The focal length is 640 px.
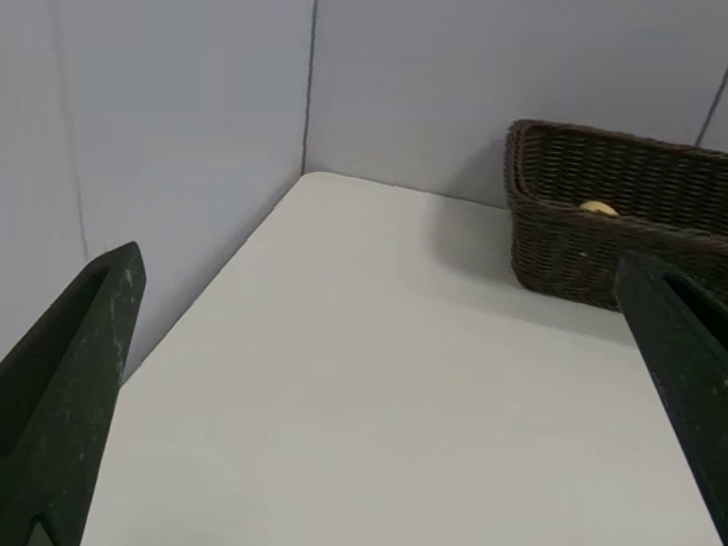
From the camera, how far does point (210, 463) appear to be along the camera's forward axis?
1.238 feet

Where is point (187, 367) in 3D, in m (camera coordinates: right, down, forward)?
(-0.126, 0.067, 0.446)

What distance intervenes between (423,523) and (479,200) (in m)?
0.442

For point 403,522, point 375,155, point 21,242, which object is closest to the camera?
point 21,242

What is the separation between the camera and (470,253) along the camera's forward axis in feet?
2.065

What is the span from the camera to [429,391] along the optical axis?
0.454m

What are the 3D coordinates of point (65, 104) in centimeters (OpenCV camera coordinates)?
(-15.1, -8.5, 31.4)

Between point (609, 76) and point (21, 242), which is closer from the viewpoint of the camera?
point (21, 242)

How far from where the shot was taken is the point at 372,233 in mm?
639

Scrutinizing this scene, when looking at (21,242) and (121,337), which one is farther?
(21,242)

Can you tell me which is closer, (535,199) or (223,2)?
(223,2)

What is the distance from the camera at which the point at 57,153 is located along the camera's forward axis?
318 mm

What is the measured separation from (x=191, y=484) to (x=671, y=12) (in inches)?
22.30

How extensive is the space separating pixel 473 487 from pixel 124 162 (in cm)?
29.0

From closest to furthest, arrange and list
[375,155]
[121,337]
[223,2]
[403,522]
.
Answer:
[121,337] → [403,522] → [223,2] → [375,155]

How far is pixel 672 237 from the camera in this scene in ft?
1.601

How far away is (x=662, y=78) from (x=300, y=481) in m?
0.507

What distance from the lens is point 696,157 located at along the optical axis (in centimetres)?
63.2

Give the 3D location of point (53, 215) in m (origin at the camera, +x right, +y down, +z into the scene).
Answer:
(-0.163, -0.030, 0.327)

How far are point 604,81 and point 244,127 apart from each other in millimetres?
351

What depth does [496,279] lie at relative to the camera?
23.29 inches

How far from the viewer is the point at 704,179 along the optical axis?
639mm

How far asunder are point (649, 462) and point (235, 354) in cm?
29.0
